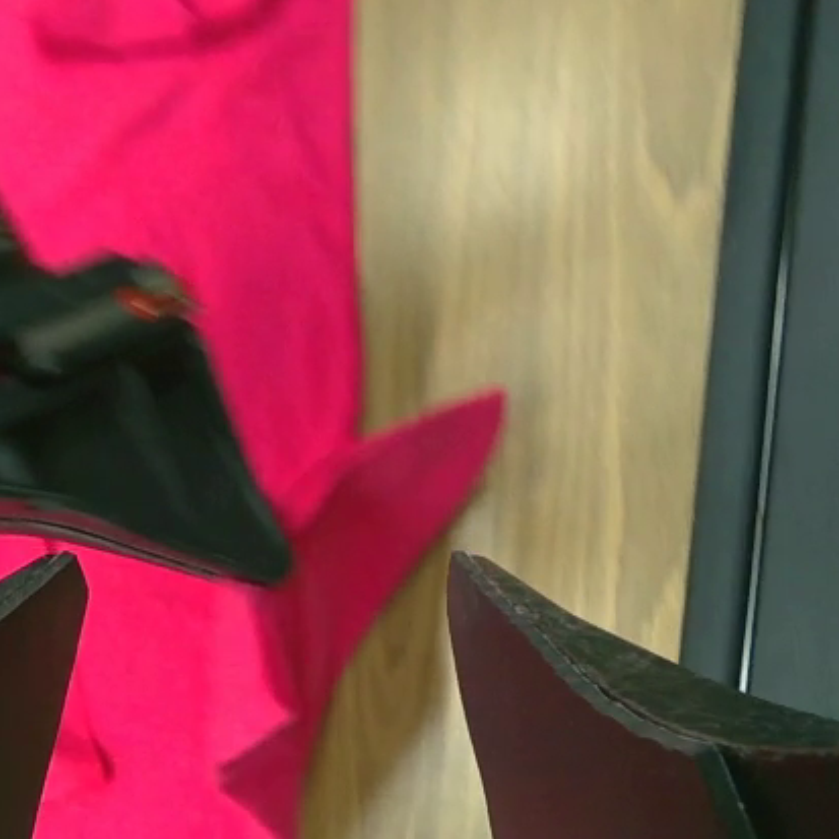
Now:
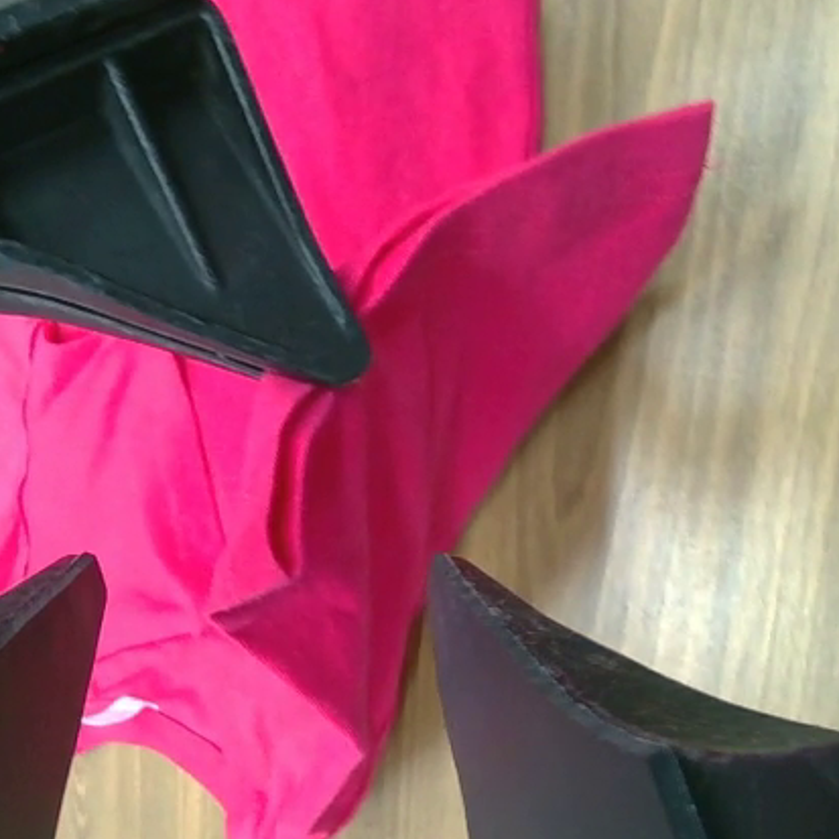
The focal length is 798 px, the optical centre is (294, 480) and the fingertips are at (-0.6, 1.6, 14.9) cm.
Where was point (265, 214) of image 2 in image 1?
[222, 465]
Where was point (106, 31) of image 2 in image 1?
[127, 350]
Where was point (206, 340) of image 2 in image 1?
[184, 555]
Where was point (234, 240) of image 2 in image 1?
[203, 484]
